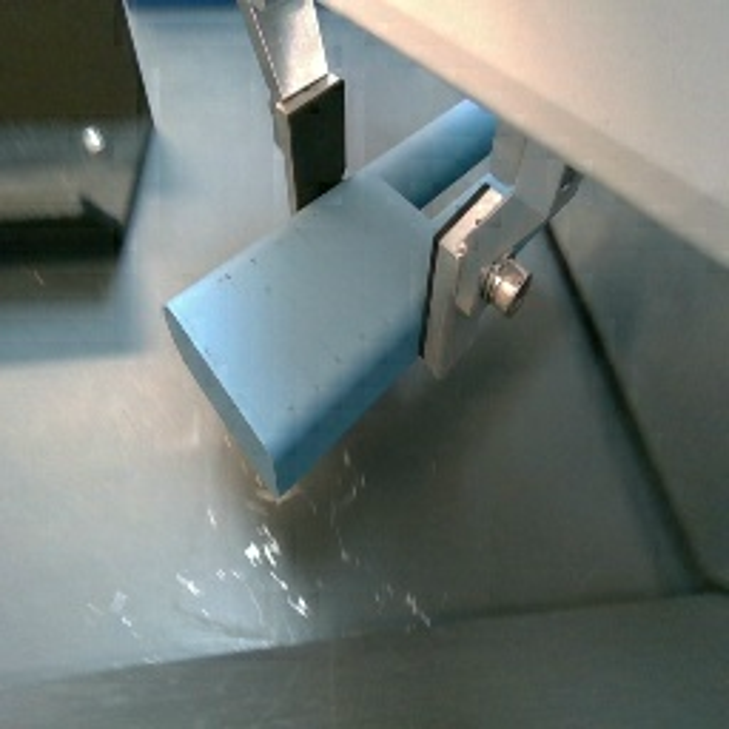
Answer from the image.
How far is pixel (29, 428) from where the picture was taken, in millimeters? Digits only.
162
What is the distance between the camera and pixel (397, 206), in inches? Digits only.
5.9
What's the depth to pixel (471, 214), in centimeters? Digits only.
11.4
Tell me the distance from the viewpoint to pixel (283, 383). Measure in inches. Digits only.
4.5
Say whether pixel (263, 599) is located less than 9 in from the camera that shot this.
Yes
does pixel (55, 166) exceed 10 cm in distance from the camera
Yes
